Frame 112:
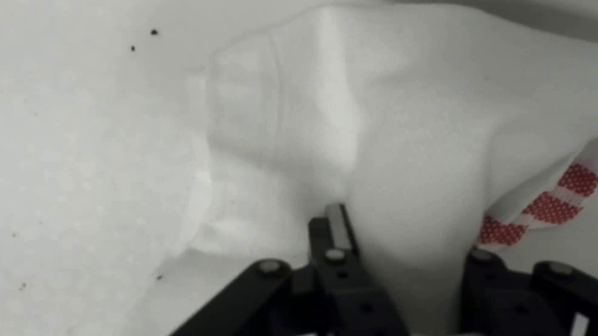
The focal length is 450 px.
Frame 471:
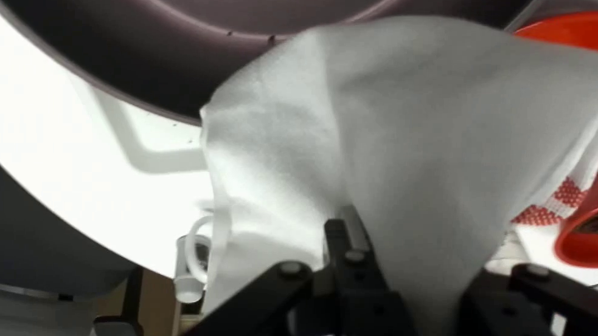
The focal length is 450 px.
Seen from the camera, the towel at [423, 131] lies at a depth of 5.5 inches.
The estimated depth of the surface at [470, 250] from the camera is 4.9 inches.
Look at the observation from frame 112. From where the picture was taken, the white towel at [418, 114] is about 5.5 inches away.
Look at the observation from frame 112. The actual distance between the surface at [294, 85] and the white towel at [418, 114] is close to 1.9 inches.
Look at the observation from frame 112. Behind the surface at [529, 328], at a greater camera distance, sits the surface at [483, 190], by 2.0 inches.
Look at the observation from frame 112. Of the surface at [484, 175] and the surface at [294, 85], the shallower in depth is the surface at [484, 175].
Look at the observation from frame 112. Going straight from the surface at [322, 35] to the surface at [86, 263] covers 5.4 inches.
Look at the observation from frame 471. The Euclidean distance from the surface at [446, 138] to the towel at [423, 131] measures 0.3 inches.
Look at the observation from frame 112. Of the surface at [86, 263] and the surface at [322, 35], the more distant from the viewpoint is the surface at [86, 263].
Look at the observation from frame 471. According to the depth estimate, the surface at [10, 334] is 39.6 inches from the camera.
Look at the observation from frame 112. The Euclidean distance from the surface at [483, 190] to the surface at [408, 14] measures 2.4 inches.
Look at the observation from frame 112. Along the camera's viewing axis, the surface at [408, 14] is 5.8 inches out.
